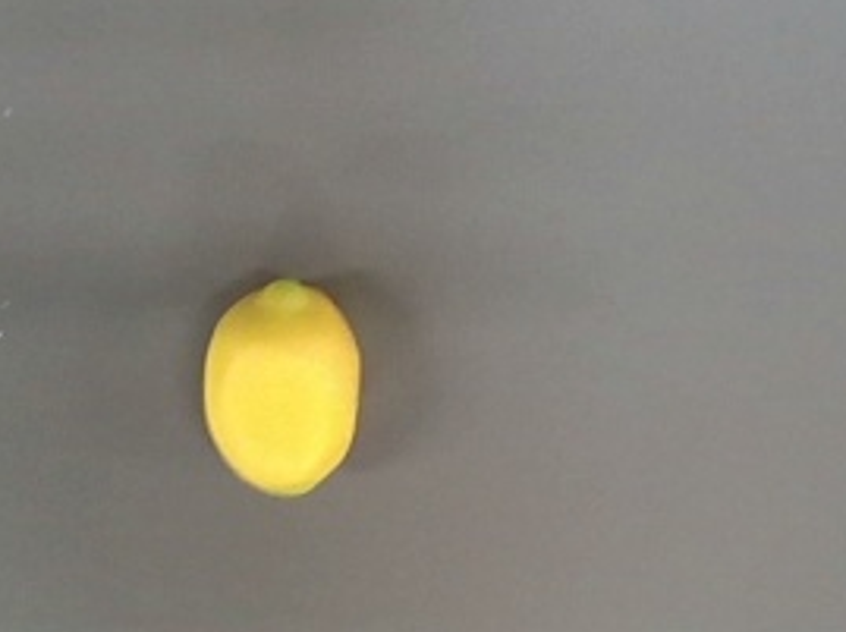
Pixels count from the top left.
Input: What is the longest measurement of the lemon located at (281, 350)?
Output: 8.7 cm
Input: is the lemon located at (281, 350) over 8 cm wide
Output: no
